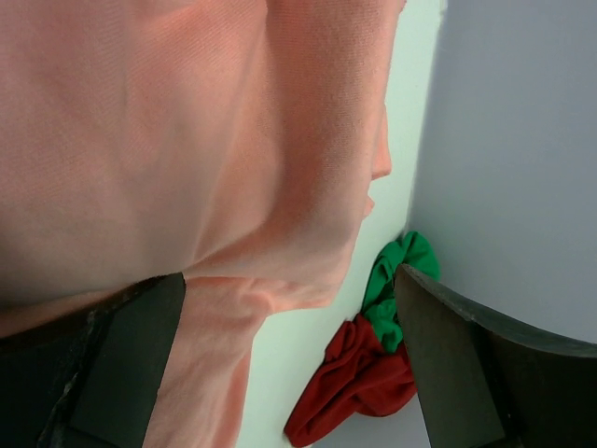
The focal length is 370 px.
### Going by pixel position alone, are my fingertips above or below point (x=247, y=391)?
Above

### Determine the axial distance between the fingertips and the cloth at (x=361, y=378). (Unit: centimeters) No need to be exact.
Around 6 centimeters

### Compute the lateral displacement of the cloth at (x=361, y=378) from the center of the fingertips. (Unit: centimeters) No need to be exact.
Right by 8 centimeters

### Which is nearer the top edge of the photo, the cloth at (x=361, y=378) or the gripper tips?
The gripper tips

